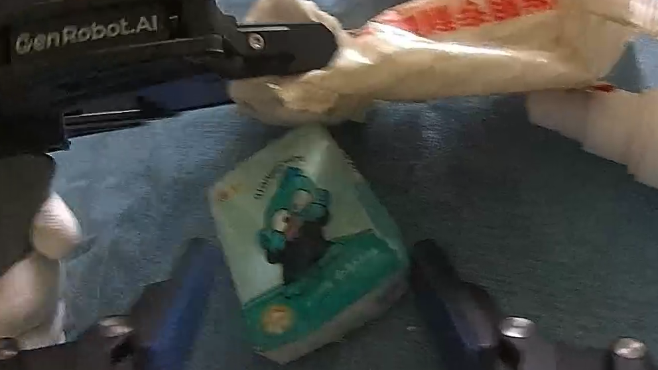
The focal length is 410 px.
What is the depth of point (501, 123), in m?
0.136
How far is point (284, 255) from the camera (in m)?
0.125
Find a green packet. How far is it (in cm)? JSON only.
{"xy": [314, 252], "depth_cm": 12.1}
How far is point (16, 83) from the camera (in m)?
0.072
